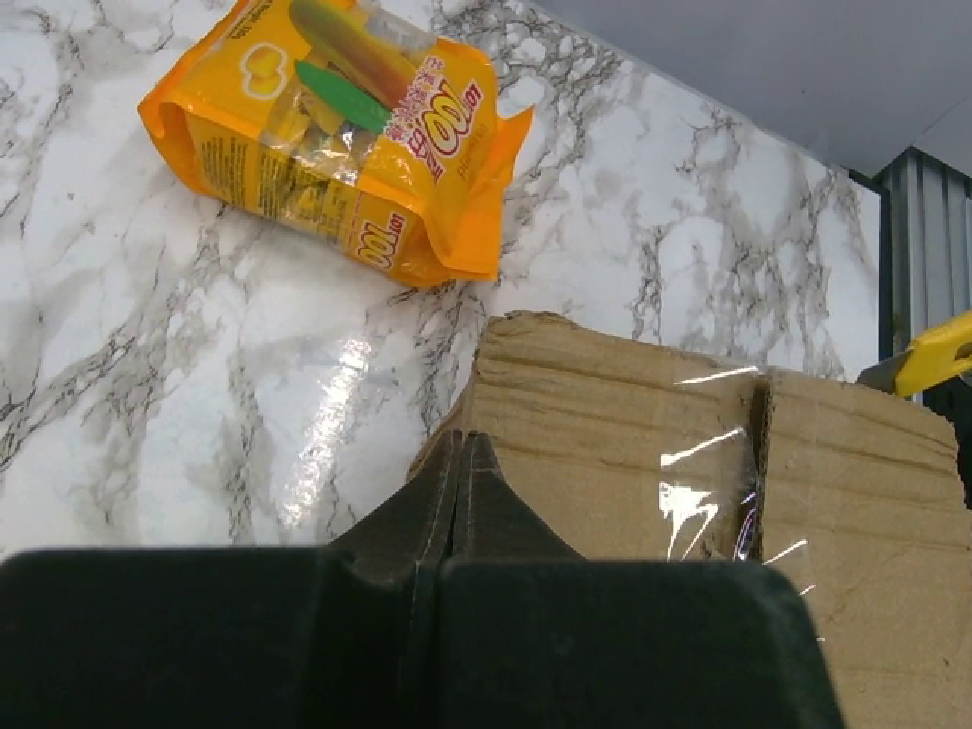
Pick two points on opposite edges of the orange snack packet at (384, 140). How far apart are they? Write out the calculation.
Real size ≈ 17.7 cm
Opposite edges: (185, 53), (502, 193)
Size in the image = √((502 - 185)² + (193 - 53)²) = 347 px
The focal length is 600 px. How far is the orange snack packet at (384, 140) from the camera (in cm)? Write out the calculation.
Depth = focal length · real size / size in the image = 600 · 17.7 / 347 = 30.6 cm
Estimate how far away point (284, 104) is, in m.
0.286
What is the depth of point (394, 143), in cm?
29.4
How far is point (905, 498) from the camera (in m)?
0.179
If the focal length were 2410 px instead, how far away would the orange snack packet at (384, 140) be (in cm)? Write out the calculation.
Depth = focal length · real size / size in the image = 2410 · 17.7 / 347 = 122.9 cm
